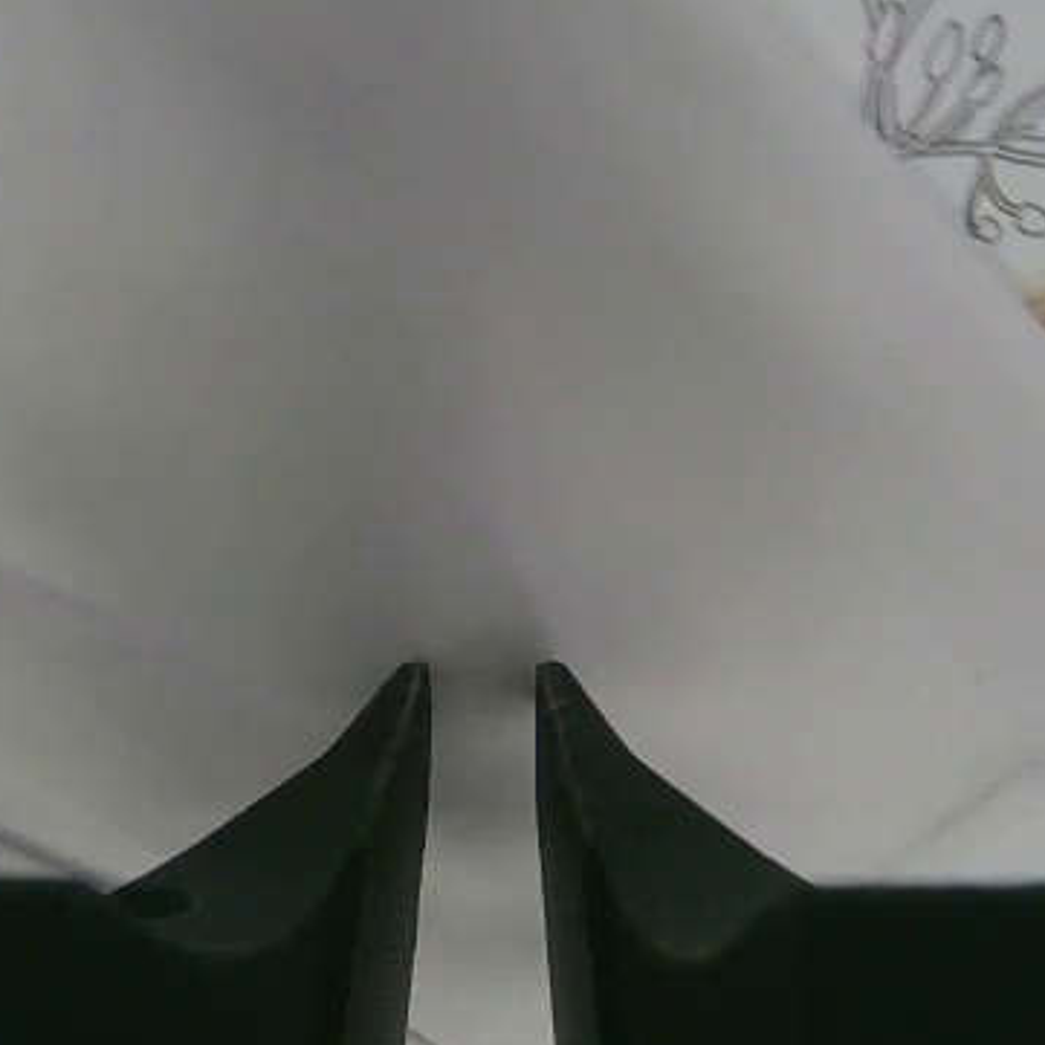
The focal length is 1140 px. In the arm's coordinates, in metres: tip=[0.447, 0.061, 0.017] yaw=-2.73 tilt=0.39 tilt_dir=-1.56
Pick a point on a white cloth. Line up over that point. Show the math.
White cloth: at (163, 285)
Spot straight below the gripper: (475, 665)
Offset right in the picture ≈ -0.033 m
Offset up in the picture ≈ 0.054 m
Picture right, in the arm's axes = (cos(yaw), sin(yaw)) = (cos(-2.73), sin(-2.73)) = (-0.916, -0.400)
Picture up, in the arm's axes = (-sin(yaw), cos(yaw)) = (0.400, -0.916)
Move = offset right × picture right + offset up × picture up = -0.033 × (-0.916, -0.400) + 0.054 × (0.400, -0.916) = (0.052, -0.036) m
Goal = tip + move = (0.447, 0.061) + (0.052, -0.036) = (0.499, 0.025) m
Distance to move = √(0.052² + (-0.036)²) = 0.063 m
Already lined up (within 0.02 m)? 0.063 ≥ 0.02, so no
